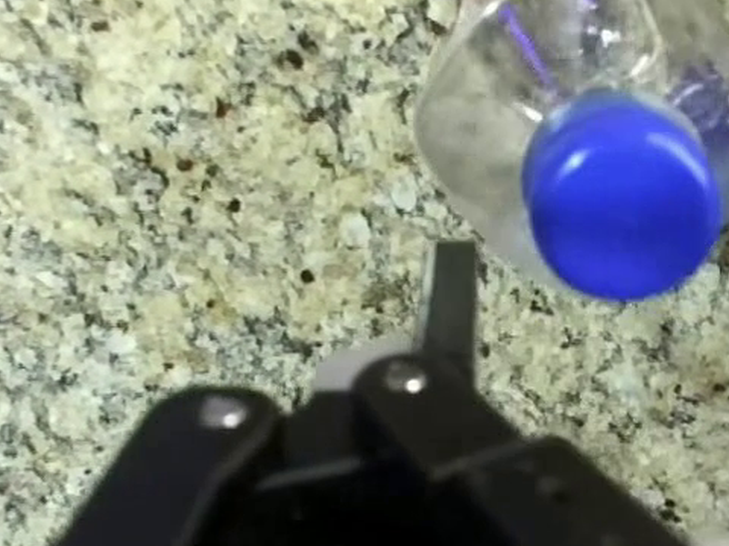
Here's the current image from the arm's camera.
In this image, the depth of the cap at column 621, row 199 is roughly 17 cm.
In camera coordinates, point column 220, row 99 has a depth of 35 cm.
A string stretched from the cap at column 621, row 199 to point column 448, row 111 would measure 6 cm.
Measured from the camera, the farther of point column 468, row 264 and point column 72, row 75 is point column 72, row 75.
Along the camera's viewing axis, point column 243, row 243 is 37 cm out.
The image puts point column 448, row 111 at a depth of 22 cm.
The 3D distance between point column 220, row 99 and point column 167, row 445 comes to 25 cm.
